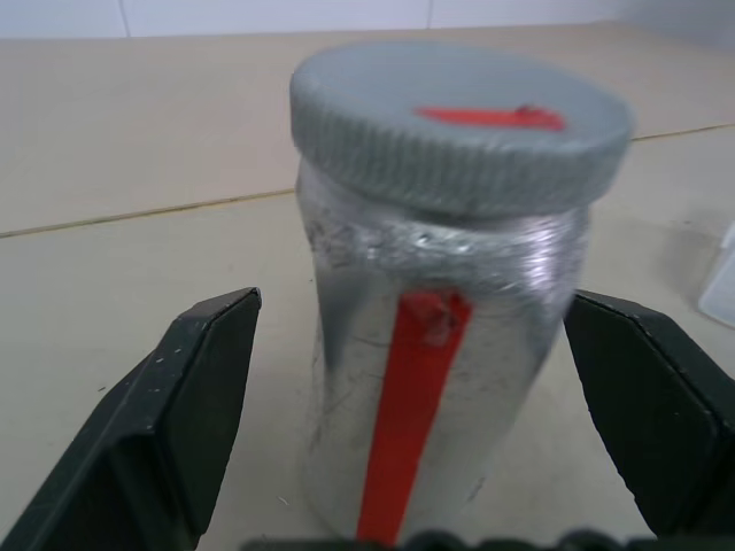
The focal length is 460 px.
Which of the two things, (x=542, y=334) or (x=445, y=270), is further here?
(x=542, y=334)

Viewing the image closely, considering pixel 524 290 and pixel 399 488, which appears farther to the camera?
pixel 399 488

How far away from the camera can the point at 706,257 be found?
0.748 ft

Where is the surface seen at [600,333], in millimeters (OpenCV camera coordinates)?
(43, 10, 83)

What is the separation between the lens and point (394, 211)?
0.182 feet

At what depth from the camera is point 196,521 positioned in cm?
6.7

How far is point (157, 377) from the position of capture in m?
0.063

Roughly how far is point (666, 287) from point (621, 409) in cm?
16.4

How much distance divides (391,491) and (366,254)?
0.054 meters

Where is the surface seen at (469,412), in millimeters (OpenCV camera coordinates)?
(18, 25, 82)

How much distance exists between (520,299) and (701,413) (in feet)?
0.091

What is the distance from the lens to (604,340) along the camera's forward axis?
82 mm

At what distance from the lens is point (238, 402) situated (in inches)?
3.30

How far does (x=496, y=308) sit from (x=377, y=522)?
59 millimetres

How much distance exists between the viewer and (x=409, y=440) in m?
0.080

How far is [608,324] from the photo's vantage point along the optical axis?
0.080 meters

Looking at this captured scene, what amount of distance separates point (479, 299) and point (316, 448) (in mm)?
60

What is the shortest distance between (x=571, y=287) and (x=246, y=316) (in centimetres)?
6.1

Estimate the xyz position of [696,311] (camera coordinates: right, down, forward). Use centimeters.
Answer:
(14.4, 1.5, 19.6)

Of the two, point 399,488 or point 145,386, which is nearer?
point 145,386

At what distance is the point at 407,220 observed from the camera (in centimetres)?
5.5
